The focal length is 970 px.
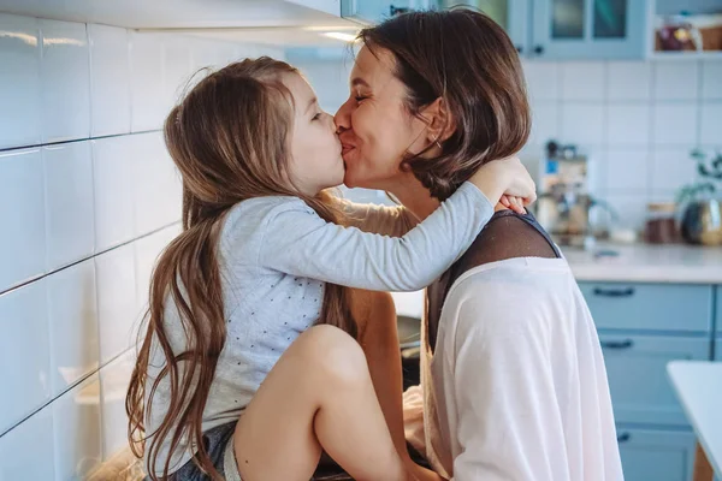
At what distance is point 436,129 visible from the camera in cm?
137

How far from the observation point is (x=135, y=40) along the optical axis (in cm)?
145

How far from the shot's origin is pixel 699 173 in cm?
340

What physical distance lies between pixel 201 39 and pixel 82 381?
2.40ft

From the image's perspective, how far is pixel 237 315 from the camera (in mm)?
1225

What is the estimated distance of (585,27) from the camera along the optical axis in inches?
125

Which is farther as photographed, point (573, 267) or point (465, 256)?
point (573, 267)

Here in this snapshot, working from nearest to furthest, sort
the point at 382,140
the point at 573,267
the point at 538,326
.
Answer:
the point at 538,326 → the point at 382,140 → the point at 573,267

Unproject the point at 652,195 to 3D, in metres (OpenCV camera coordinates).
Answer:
(1.07, -0.16, 3.53)

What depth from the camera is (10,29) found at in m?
1.07

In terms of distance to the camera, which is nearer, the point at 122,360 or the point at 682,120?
the point at 122,360

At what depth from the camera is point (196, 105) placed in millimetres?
1229

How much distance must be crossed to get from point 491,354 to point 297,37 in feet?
2.49

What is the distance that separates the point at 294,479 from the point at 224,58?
1.03 metres

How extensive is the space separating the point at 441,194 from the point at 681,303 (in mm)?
1831

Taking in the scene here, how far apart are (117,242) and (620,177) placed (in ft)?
8.26

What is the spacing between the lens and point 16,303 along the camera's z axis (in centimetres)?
109

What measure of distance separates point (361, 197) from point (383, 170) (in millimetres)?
1170

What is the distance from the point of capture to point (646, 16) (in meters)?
3.11

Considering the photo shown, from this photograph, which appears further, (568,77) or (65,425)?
(568,77)

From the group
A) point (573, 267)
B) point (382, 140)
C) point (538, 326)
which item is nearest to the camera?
point (538, 326)

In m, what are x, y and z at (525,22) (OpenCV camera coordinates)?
(0.54, -0.72, 3.18)

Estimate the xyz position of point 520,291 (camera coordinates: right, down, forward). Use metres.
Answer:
(0.20, 0.06, 1.18)
